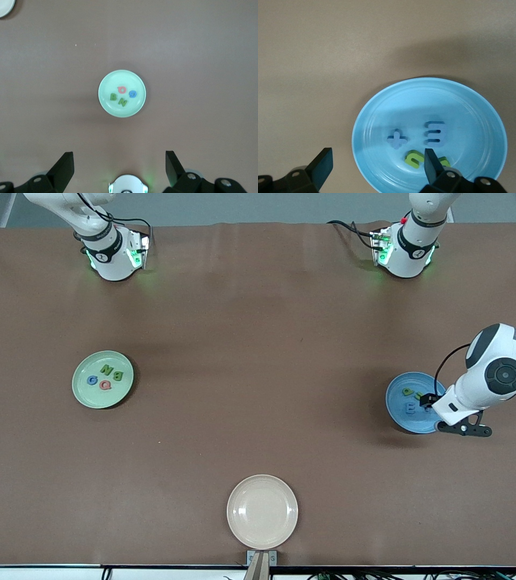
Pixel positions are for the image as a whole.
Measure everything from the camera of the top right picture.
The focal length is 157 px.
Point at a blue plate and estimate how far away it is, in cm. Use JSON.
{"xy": [375, 125], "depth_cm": 22.9}
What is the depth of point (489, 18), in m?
0.180
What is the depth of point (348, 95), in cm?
23.1
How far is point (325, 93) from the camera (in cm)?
23.5
